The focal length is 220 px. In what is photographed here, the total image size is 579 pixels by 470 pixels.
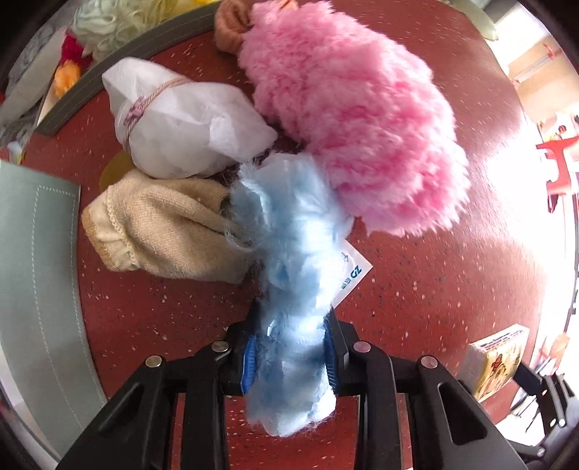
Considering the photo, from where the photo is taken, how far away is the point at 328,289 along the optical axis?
3.26 inches

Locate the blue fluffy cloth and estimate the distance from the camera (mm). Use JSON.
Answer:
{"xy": [293, 231], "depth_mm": 78}

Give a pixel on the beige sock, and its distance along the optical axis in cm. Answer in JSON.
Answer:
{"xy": [163, 231], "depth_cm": 8.3}

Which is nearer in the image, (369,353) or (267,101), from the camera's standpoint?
(369,353)

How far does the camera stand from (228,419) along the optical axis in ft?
0.44

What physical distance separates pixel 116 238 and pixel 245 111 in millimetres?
81

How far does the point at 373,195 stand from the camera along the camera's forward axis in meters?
0.08

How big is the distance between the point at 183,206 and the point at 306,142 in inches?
2.44

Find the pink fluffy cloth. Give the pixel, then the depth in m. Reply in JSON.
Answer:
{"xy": [347, 119], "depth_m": 0.070}

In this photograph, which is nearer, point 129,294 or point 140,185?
point 140,185

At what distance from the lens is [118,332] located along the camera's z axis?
129mm

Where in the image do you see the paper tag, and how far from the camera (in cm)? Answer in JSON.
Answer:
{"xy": [353, 277], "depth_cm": 13.4}

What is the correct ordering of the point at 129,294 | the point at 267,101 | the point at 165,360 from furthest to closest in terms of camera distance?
the point at 129,294, the point at 267,101, the point at 165,360

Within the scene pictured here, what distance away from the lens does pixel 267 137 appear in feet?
0.32

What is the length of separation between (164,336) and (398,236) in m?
0.18

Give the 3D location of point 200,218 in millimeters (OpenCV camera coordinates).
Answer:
(-39, -12, 90)

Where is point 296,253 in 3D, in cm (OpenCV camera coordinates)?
(0.2, 0.2, 8.0)

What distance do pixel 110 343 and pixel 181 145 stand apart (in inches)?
6.73

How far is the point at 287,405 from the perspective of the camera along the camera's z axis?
79 millimetres

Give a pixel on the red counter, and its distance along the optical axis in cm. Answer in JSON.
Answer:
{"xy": [416, 289], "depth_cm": 13.7}

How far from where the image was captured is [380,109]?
6.1 cm

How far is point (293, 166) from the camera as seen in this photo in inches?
2.92
